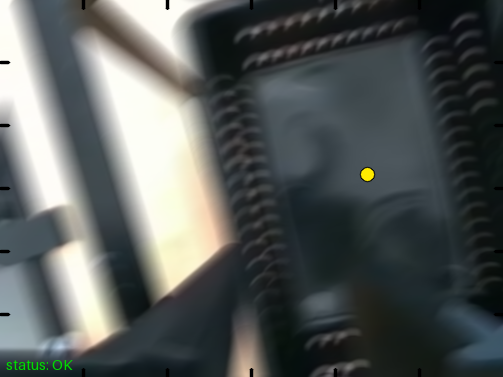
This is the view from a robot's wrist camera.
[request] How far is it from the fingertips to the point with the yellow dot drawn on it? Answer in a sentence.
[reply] Around 4.7in to the point with the yellow dot drawn on it.
